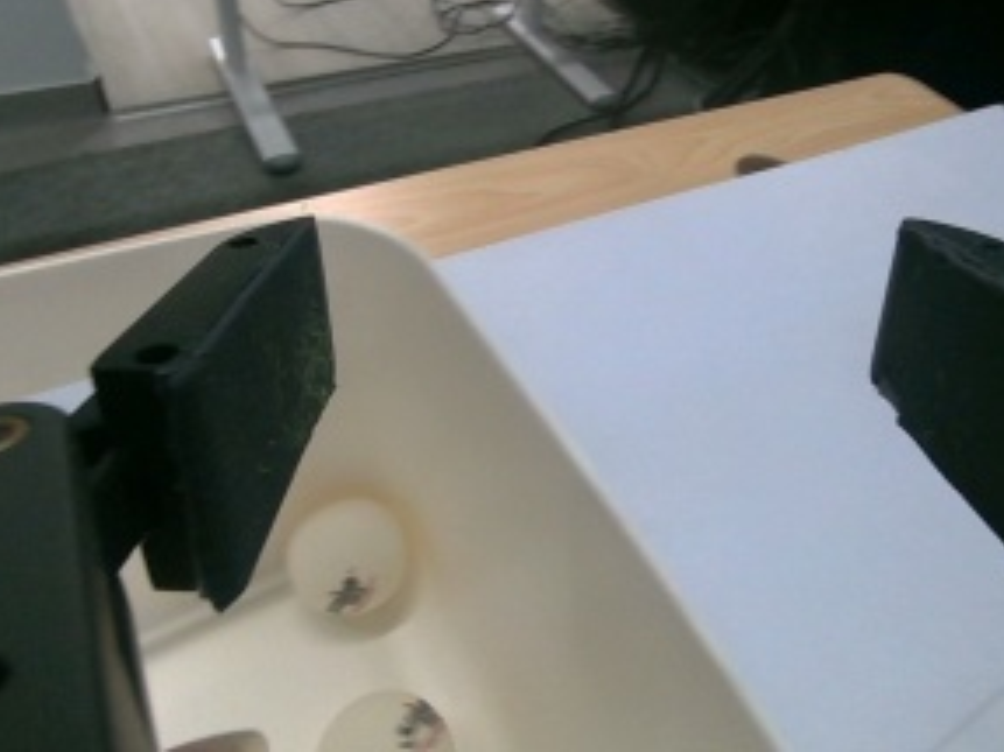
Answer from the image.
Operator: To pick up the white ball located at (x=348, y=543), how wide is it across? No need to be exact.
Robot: roughly 4 cm
